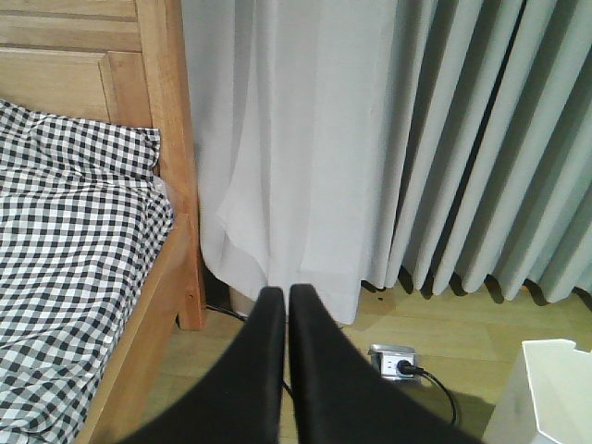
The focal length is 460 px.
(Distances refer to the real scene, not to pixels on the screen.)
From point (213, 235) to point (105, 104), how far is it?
0.381 m

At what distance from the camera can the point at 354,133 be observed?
3.246ft

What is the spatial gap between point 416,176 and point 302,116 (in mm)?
366

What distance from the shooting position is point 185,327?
1262 mm

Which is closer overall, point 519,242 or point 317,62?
point 317,62

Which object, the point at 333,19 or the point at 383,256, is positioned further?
the point at 383,256

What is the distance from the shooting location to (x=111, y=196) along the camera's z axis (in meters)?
0.801

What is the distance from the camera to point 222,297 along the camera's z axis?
1332 millimetres

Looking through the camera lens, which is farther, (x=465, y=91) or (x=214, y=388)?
(x=465, y=91)

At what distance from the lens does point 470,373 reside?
3.946ft

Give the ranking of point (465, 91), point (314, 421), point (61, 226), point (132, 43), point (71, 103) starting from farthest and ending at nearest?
point (465, 91) → point (71, 103) → point (132, 43) → point (61, 226) → point (314, 421)

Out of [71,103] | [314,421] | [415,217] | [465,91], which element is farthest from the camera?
[415,217]

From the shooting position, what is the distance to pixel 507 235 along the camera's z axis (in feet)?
4.249

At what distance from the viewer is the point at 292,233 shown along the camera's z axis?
3.571 ft

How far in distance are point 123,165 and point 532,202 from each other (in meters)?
1.035

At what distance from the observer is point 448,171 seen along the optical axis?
1161 millimetres

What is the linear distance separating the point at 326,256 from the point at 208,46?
55.9cm

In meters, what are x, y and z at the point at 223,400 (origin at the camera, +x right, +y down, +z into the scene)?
(-0.009, 0.030, 0.069)

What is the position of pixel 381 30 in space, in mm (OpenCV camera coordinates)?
(183, -329, 883)

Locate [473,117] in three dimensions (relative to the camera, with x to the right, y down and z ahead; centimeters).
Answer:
(43.0, -19.7, 106.0)

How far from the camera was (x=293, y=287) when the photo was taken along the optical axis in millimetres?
116

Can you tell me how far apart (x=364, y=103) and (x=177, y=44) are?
0.389 meters

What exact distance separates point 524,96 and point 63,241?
1.036 m
